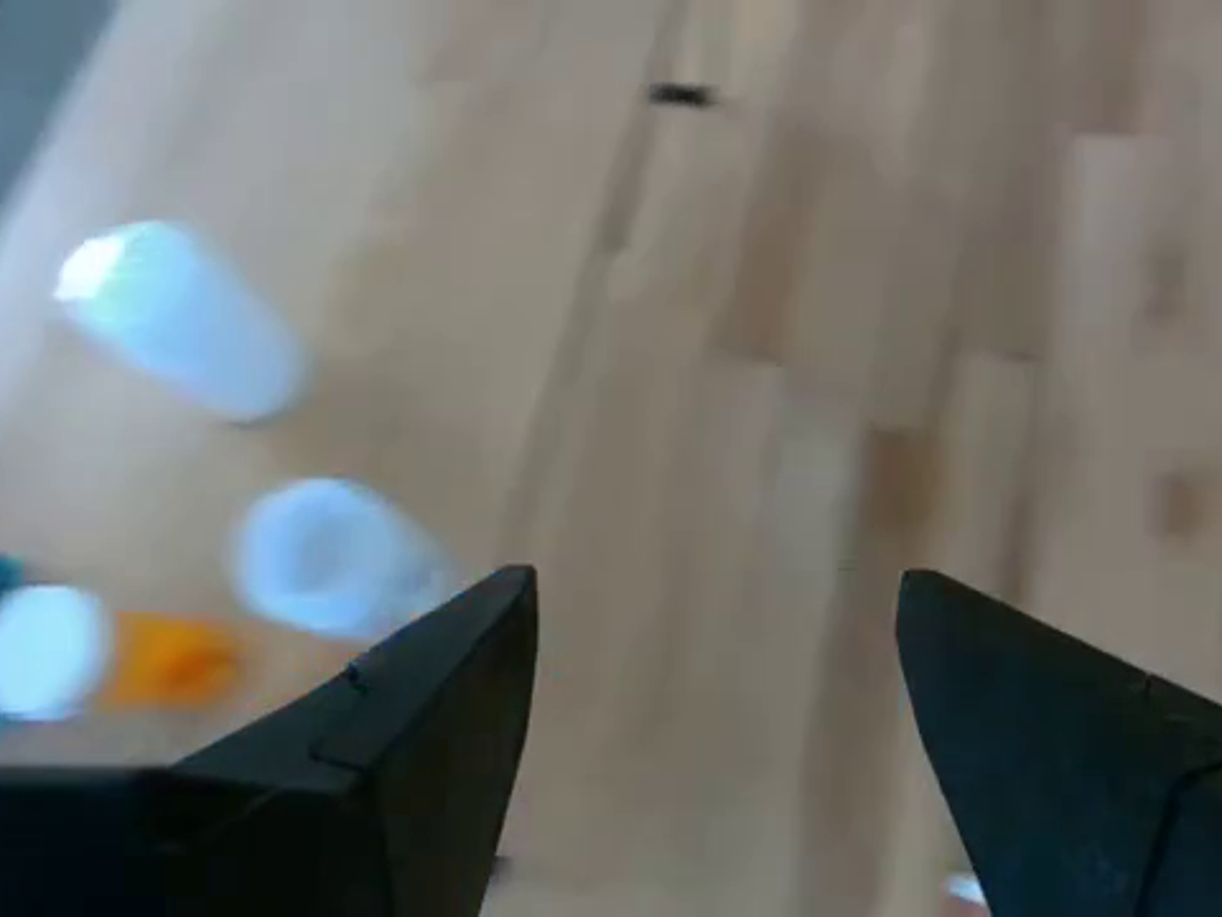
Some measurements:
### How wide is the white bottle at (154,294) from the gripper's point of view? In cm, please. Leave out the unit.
3.2

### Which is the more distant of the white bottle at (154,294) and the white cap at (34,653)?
white bottle

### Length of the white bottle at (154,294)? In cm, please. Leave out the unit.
6.6

